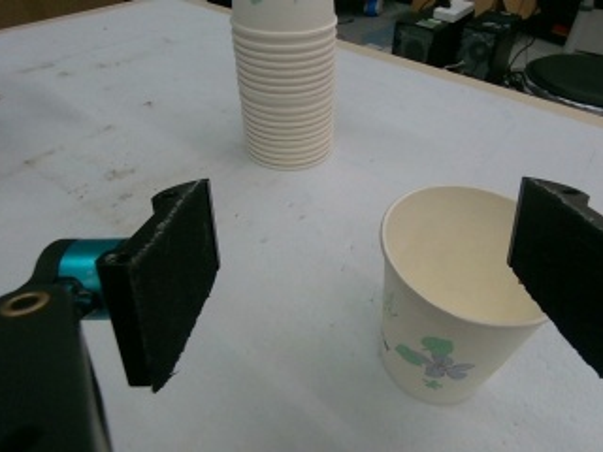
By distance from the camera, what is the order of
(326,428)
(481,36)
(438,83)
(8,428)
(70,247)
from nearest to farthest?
(8,428), (70,247), (326,428), (438,83), (481,36)

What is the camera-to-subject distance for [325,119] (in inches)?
12.08

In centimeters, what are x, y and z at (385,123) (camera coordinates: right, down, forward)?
(7.8, -9.5, 37.4)

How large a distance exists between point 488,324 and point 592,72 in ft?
3.857

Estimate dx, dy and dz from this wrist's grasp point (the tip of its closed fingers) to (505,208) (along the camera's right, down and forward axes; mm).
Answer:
(69, -14, 54)

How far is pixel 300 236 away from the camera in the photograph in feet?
0.873

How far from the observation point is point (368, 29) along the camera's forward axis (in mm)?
2541

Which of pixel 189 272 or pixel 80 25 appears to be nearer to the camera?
pixel 189 272

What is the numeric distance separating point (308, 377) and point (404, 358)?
0.050 meters

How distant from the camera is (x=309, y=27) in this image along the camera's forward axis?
0.258 meters

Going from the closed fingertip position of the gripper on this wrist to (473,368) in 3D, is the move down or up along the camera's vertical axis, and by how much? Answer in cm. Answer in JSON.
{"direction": "down", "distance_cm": 4.8}

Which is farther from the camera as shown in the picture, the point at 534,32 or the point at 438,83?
the point at 534,32

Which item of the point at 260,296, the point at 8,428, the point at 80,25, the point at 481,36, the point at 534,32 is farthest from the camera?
the point at 534,32

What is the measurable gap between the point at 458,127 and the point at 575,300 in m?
0.318

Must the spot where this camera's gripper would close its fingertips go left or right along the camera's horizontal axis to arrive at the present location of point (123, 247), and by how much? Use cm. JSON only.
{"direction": "left", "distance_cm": 4.9}

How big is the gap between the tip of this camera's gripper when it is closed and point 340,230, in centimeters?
15.8

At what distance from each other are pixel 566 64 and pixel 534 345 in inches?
43.58

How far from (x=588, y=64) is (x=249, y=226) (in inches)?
45.86

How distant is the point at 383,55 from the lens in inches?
19.51

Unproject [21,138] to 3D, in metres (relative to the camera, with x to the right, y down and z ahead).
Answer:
(-0.234, -0.074, 0.360)

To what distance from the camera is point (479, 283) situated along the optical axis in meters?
0.194

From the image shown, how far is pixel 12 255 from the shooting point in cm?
25.9

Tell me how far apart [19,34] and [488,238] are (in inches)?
24.68

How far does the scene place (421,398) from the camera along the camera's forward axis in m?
0.184

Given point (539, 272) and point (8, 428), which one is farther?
point (539, 272)

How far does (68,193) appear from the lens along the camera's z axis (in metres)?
0.303

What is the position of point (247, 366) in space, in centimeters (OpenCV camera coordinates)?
(-2.6, 6.8, 20.1)
